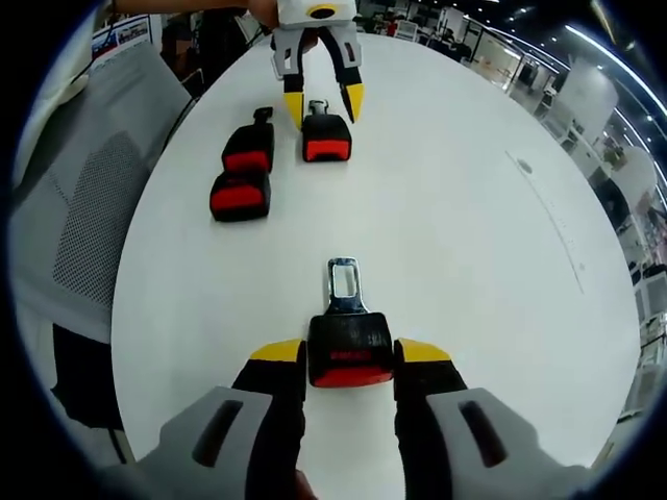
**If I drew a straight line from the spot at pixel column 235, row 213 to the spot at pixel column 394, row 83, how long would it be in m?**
0.484

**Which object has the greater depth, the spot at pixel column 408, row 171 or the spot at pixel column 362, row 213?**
spot at pixel column 408, row 171

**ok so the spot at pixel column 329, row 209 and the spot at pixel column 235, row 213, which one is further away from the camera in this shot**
spot at pixel column 329, row 209

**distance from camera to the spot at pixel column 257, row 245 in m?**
0.172

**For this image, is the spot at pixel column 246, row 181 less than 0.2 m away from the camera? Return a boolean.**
true

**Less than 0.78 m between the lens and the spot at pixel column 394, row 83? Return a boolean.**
true

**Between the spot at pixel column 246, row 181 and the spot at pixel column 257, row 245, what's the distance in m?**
0.053

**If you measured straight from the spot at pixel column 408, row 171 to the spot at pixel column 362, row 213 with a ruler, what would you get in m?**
0.091

